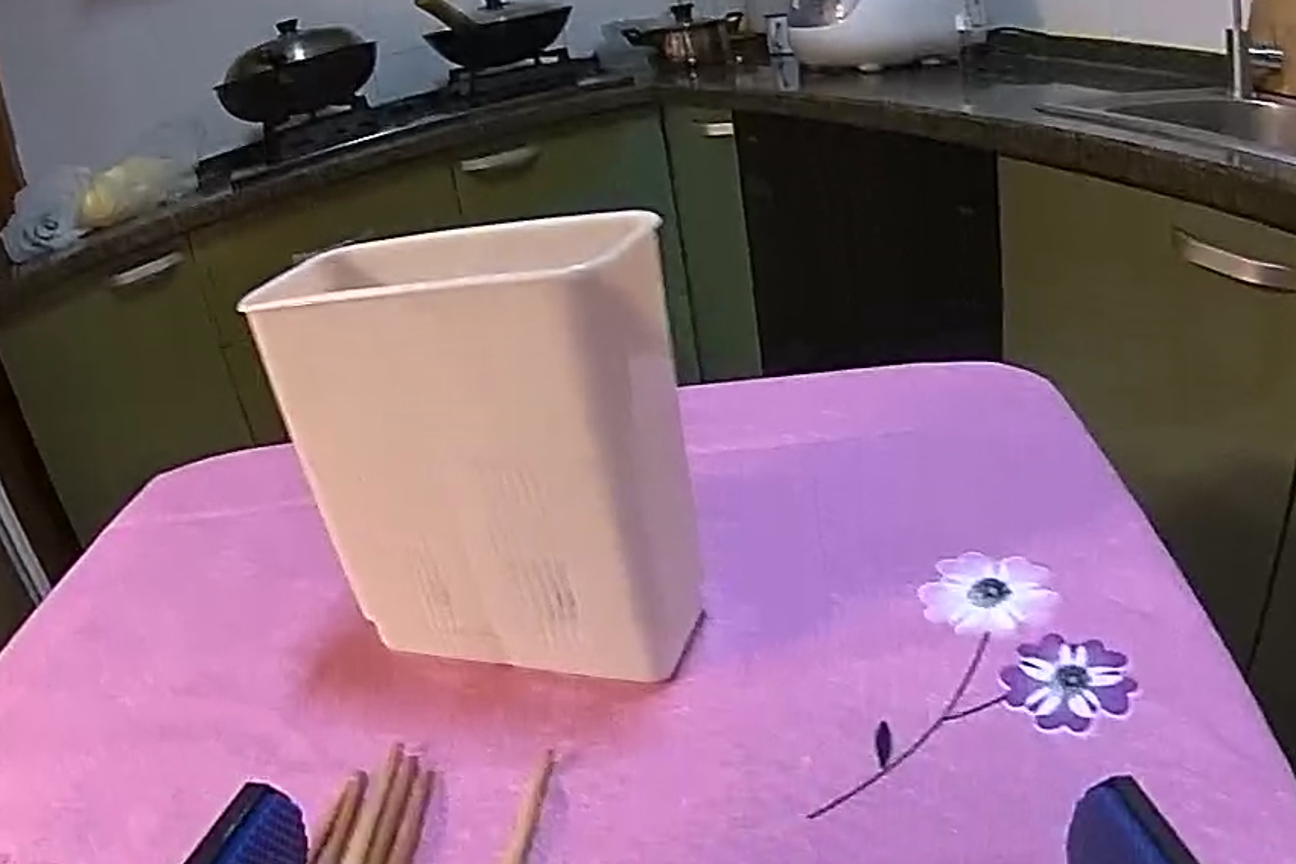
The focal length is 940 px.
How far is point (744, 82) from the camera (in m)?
1.372
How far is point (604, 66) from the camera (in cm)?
180.3
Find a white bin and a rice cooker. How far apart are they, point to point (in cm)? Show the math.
White bin: pixel (475, 388), depth ≈ 28.3 cm
Rice cooker: pixel (873, 5), depth ≈ 121.8 cm
Gap in the image plane ≈ 83.3 cm
Depth gap = 121.8 - 28.3 = 93.5 cm
Total distance = √(gap in the image plane² + depth gap²) = √(83.3² + 93.5²) = 125.2 cm
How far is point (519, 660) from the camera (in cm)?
35.8
